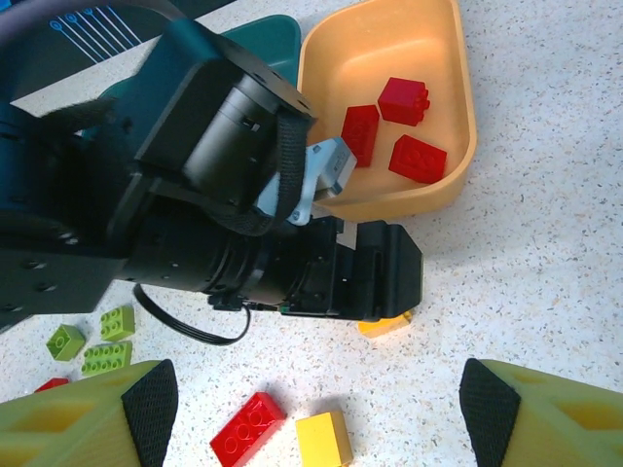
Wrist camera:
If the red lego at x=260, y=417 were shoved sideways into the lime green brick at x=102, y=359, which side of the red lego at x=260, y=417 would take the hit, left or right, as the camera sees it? left
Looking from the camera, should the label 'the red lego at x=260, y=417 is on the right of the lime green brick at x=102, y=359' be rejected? no
